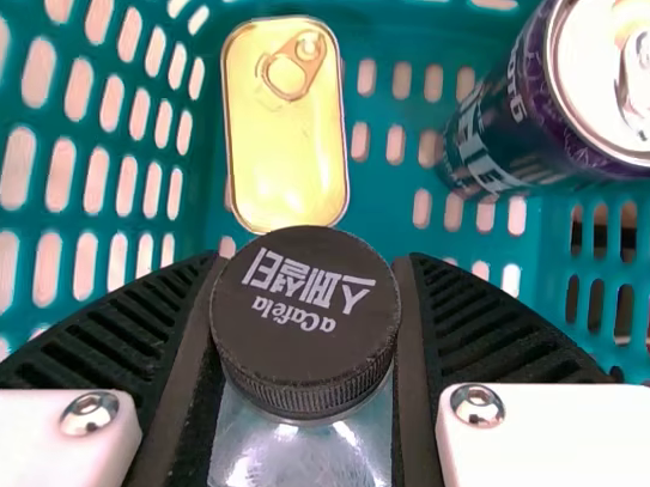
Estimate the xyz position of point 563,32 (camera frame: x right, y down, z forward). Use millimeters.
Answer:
(58, -52, 109)

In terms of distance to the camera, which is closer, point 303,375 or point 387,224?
point 303,375

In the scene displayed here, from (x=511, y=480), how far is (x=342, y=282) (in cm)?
5.2

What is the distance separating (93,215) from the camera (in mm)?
187

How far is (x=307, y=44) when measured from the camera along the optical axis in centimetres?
21.4

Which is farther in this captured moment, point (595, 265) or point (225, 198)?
point (225, 198)

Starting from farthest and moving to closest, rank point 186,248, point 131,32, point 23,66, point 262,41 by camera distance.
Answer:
point 186,248, point 262,41, point 131,32, point 23,66

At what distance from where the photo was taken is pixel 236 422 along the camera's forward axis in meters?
0.10

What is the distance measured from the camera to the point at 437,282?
10.9 cm

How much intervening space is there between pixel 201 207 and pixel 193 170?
22 millimetres

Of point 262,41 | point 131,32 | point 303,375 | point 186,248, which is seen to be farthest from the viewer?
point 186,248

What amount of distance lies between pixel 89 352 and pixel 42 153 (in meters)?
0.10

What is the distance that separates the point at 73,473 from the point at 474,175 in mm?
173

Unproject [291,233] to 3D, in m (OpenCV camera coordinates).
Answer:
(-0.008, -0.002, 0.109)

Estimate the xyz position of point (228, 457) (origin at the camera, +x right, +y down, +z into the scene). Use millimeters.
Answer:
(-21, 47, 106)

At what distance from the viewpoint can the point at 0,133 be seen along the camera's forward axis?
0.14 m

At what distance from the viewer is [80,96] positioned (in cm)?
17.1

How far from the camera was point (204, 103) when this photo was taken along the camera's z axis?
0.25 m

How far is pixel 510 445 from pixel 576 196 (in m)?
0.20

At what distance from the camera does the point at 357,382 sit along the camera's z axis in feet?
0.30

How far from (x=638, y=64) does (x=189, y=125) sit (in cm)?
20.3

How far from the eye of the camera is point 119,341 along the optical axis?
90 millimetres
